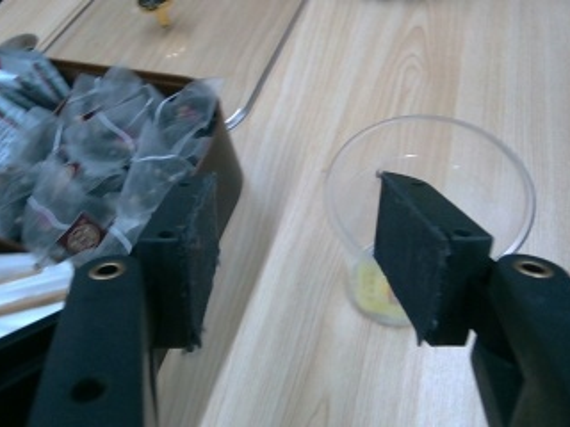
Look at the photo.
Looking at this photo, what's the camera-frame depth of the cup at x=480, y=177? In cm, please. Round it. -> It's about 25 centimetres away.
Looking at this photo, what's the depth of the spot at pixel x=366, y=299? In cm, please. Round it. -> It's about 21 centimetres away.
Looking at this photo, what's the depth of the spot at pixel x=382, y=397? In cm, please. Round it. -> It's about 19 centimetres away.
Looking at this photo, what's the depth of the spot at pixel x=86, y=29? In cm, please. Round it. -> It's about 40 centimetres away.
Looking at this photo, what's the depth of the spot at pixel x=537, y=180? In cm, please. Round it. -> It's about 24 centimetres away.
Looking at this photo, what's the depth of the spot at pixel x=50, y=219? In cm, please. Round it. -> It's about 19 centimetres away.
